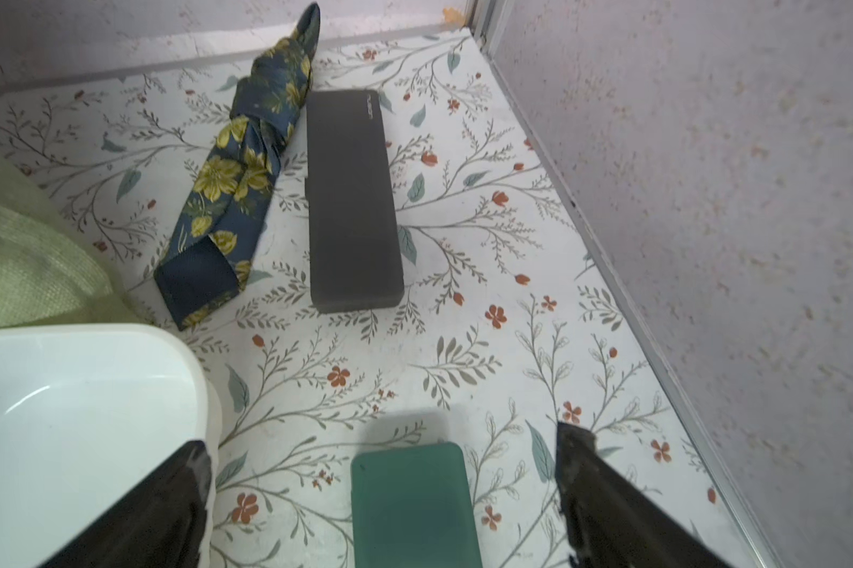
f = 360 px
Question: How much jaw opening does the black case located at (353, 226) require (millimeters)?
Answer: about 68mm

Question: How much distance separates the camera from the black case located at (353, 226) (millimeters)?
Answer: about 283mm

